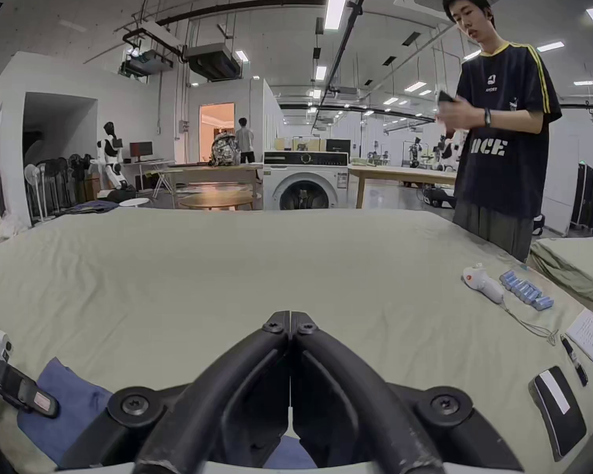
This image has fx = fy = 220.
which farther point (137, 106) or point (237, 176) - point (137, 106)
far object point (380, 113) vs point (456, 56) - point (380, 113)
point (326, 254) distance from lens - 0.61 metres
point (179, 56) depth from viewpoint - 4.04 metres
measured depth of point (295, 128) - 7.47 metres
